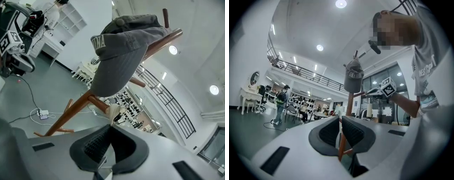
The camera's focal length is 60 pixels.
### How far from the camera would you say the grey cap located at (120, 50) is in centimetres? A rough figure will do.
The depth of the grey cap located at (120, 50) is 10 cm.

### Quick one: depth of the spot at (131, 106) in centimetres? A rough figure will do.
From the lens, the spot at (131, 106) is about 408 cm away.

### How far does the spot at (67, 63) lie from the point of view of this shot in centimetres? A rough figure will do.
In this image, the depth of the spot at (67, 63) is roughly 226 cm.

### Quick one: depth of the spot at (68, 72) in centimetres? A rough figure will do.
From the viewpoint of this photo, the spot at (68, 72) is 247 cm away.

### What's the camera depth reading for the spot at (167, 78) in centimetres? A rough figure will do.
The distance between the lens and the spot at (167, 78) is 368 cm.

